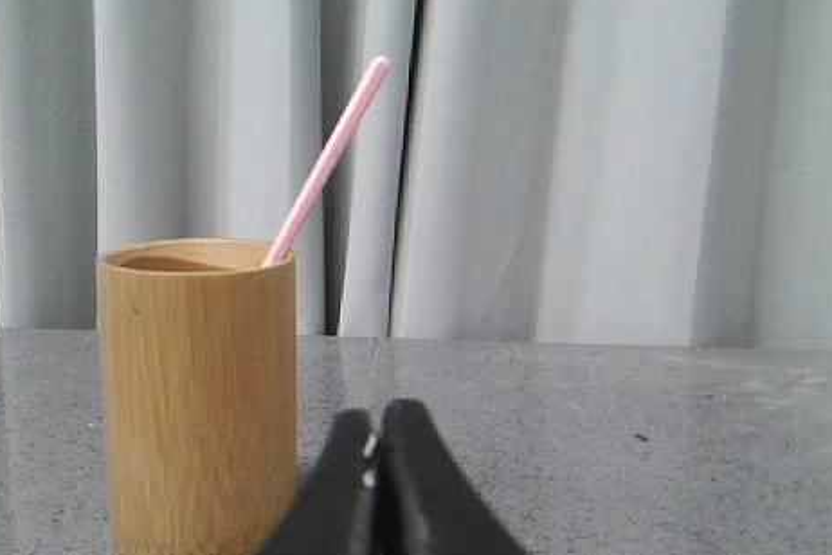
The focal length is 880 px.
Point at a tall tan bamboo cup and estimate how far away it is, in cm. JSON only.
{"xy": [197, 323], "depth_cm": 33.5}
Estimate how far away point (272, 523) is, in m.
0.365
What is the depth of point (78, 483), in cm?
45.1
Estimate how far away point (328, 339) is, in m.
0.702
